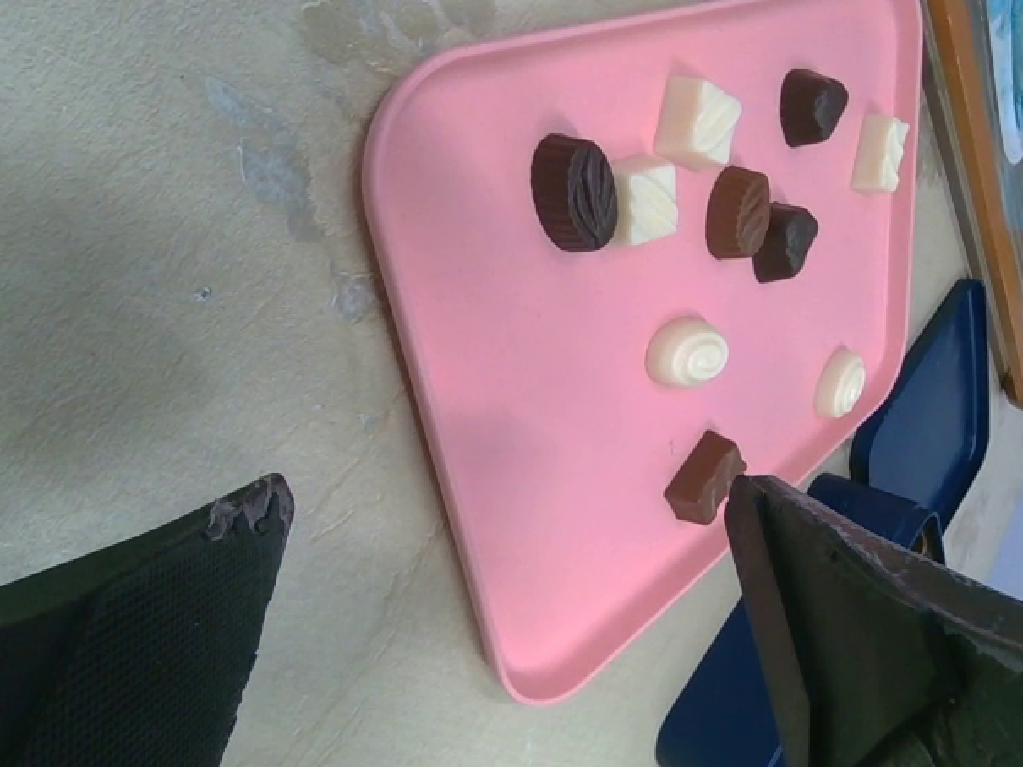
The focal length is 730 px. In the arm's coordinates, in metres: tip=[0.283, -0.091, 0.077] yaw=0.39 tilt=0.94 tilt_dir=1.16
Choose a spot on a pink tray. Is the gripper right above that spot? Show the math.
Pink tray: pixel (528, 320)
Spot straight below the gripper: (355, 418)
Error right in the picture ≈ 0.059 m
Error up in the picture ≈ 0.020 m
Picture right, in the arm's axes = (cos(yaw), sin(yaw)) = (cos(0.39), sin(0.39)) = (0.925, 0.380)
Picture up, in the arm's axes = (-sin(yaw), cos(yaw)) = (-0.380, 0.925)
Move = error right × picture right + error up × picture up = 0.059 × (0.925, 0.380) + 0.020 × (-0.380, 0.925) = (0.047, 0.041) m
New position = tip + move = (0.283, -0.091) + (0.047, 0.041) = (0.330, -0.050) m
Distance to move = √(0.047² + 0.041²) = 0.062 m
Lined up (within 0.02 m)? 0.062 ≥ 0.02, so no
